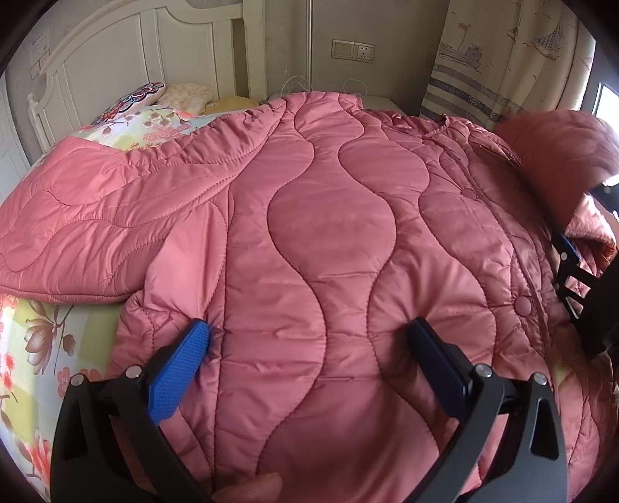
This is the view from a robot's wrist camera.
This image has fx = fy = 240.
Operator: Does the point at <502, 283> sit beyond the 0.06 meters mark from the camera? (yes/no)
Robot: yes
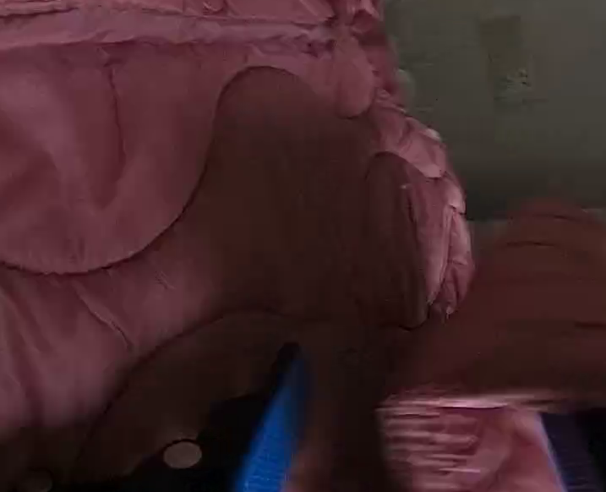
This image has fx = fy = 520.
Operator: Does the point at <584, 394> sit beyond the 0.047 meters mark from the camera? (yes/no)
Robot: yes
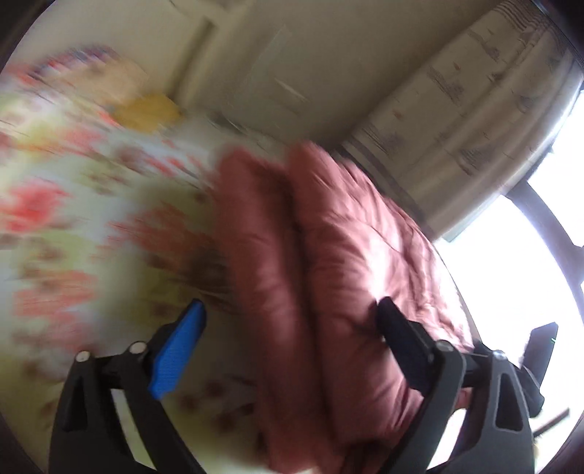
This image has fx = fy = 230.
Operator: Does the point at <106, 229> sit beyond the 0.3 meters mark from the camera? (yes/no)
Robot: no
